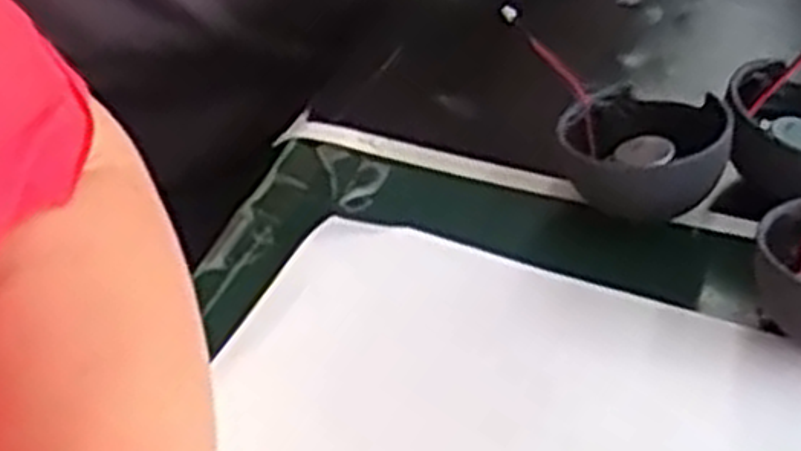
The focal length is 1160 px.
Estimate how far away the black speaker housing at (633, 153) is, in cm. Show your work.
Endpoints: (556, 134), (732, 134)
Actual size ≈ 6.4 cm
Size in the image = 732 - 556 = 176 px
Depth = focal length × actual size / size in the image = 1160 × 6.4 / 176 = 42.2 cm
